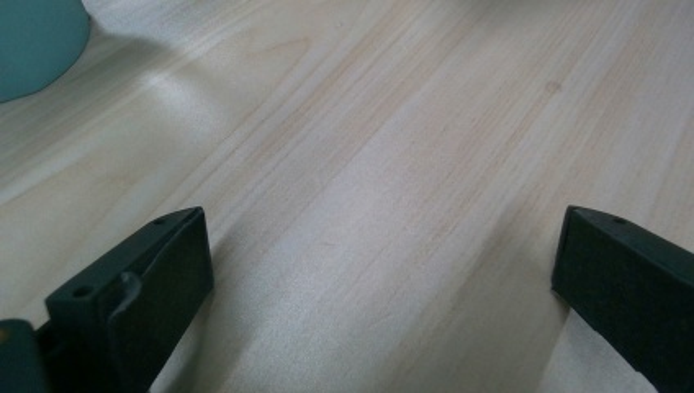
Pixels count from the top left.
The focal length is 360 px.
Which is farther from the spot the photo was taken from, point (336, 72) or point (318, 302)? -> Comparing point (336, 72) with point (318, 302), the object at greater depth is point (336, 72).
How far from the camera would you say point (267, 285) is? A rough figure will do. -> Relative to the camera, point (267, 285) sits at a depth of 97 mm.
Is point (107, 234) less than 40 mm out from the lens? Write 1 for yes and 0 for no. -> 0
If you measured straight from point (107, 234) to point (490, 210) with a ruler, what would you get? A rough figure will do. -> The distance from point (107, 234) to point (490, 210) is 113 mm.
